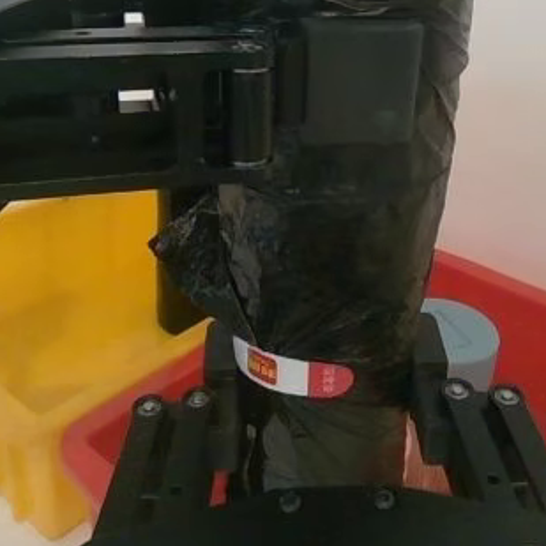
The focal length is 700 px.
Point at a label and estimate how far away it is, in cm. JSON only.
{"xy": [301, 373], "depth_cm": 14.5}
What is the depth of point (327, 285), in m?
0.137
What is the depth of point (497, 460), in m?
0.128
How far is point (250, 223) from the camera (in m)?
0.134
